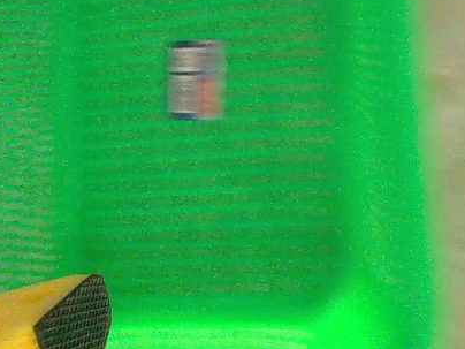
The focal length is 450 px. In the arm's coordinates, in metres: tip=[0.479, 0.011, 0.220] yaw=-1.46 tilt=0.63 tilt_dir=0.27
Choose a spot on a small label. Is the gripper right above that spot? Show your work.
Small label: pixel (197, 80)
Going straight down, the gripper lands at: (332, 210)
Gap right in the picture ~ -0.092 m
Gap up in the picture ~ 0.087 m
Picture right, in the arm's axes = (cos(yaw), sin(yaw)) = (cos(-1.46), sin(-1.46)) = (0.111, -0.994)
Picture up, in the arm's axes = (-sin(yaw), cos(yaw)) = (0.994, 0.111)
Move = gap right * picture right + gap up * picture up = -0.092 * (0.111, -0.994) + 0.087 * (0.994, 0.111) = (0.076, 0.101) m
Target = tip + move = (0.479, 0.011) + (0.076, 0.101) = (0.555, 0.112) m
Length of the move = sqrt(0.076**2 + 0.101**2) = 0.126 m
Lined up (within 0.02 m)? 0.126 >= 0.02, so no
